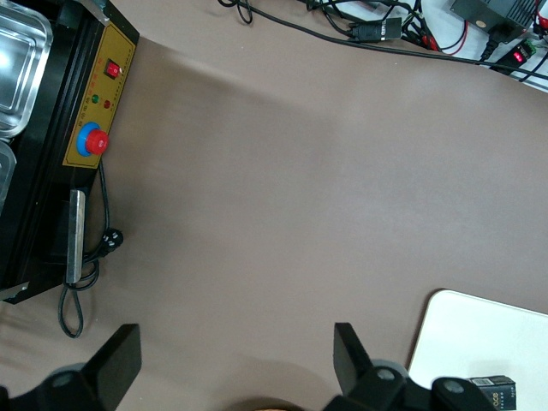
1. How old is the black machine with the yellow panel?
I can't tell how old the machine is from this photo.
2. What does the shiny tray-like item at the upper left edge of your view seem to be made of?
It seems to be made of shiny metal, such as aluminium or steel.
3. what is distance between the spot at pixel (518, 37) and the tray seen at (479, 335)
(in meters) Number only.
0.521
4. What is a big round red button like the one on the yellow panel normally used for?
It is normally used to stop a machine quickly in an emergency.
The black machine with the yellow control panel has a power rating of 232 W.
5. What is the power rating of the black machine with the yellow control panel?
232 W
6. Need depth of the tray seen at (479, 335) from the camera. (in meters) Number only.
0.611
